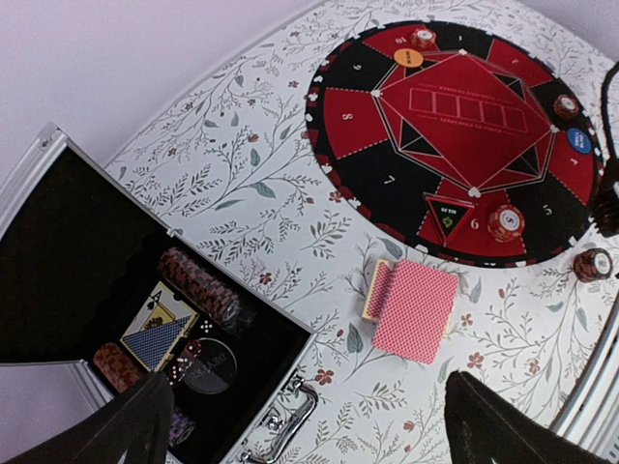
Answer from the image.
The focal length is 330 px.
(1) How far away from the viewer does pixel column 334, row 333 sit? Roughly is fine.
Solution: 33 cm
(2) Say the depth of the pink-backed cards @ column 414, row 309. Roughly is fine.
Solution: 30 cm
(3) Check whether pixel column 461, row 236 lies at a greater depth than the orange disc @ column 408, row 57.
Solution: No
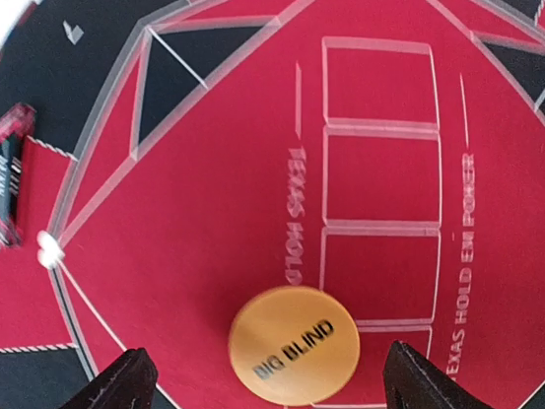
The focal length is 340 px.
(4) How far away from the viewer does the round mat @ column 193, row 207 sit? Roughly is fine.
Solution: 13 cm
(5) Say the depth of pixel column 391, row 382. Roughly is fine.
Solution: 9 cm
